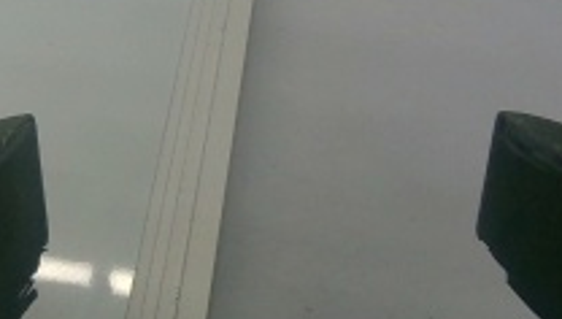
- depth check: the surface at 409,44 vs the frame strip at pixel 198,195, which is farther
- the surface at 409,44
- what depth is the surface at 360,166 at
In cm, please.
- 16.2 centimeters
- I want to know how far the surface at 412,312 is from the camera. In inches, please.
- 5.7 inches
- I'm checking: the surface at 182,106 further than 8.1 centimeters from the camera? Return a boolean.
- true
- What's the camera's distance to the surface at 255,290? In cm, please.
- 14.1 centimeters
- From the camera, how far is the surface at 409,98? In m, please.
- 0.175 meters
